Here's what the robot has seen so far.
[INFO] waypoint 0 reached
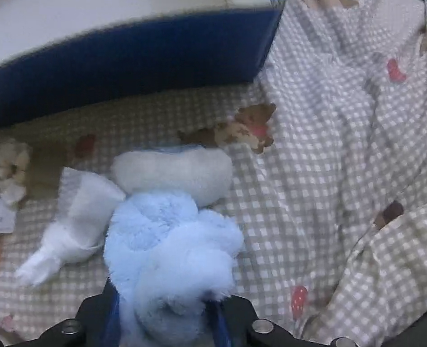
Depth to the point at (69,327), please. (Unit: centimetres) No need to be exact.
7

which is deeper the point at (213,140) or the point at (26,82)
point at (213,140)

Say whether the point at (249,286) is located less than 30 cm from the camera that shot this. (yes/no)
Yes

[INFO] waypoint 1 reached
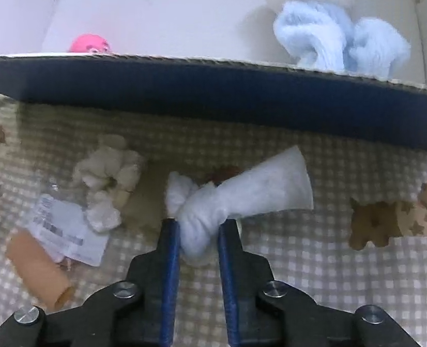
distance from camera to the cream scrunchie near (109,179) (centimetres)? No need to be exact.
18

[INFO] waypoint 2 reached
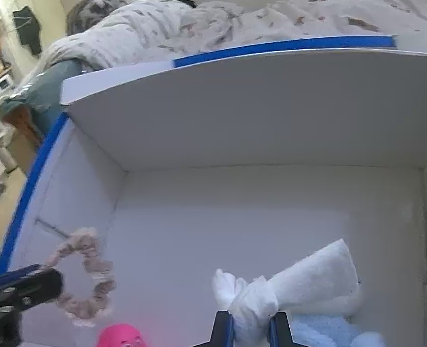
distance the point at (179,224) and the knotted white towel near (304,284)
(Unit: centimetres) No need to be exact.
19

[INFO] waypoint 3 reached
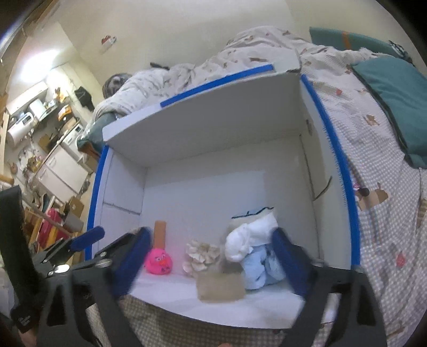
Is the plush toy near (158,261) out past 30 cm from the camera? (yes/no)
No

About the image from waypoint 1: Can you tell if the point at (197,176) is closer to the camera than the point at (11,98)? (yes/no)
Yes

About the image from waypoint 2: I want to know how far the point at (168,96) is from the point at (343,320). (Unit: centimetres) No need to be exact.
21

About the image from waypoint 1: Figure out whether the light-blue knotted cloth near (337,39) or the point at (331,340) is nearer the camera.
point at (331,340)

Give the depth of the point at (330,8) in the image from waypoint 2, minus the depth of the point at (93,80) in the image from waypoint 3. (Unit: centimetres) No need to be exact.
-133

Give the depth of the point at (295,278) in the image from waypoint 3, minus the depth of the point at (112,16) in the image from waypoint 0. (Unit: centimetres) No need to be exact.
-15

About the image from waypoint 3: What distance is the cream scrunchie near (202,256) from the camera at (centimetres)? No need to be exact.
22

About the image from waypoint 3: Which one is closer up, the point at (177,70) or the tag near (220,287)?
tag near (220,287)

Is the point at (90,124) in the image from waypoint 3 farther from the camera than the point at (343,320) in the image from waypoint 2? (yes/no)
Yes

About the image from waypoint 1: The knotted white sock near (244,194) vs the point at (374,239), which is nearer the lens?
knotted white sock near (244,194)

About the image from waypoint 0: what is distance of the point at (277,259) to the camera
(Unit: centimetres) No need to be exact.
15

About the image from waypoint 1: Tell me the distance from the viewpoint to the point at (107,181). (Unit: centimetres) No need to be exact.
18

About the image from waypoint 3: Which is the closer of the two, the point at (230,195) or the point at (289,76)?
point at (289,76)

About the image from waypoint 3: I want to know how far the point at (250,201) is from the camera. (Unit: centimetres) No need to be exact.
23

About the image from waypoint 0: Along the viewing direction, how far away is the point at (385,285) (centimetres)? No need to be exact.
13

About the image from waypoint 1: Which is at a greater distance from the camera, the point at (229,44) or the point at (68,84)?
point at (229,44)

